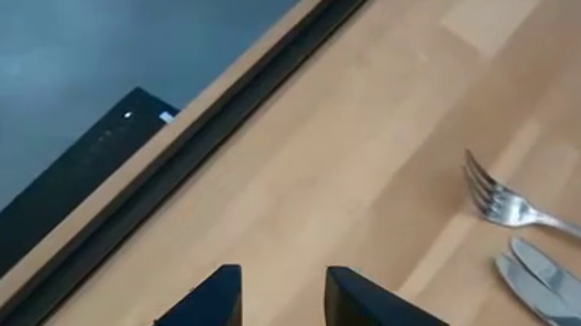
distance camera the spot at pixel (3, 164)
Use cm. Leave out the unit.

114.7

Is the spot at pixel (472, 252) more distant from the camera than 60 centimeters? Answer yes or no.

no

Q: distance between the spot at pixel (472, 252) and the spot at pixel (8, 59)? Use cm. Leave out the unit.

132.3

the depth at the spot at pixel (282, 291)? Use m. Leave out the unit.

0.301

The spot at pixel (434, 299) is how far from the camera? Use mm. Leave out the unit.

318

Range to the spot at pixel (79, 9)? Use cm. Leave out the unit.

136.0

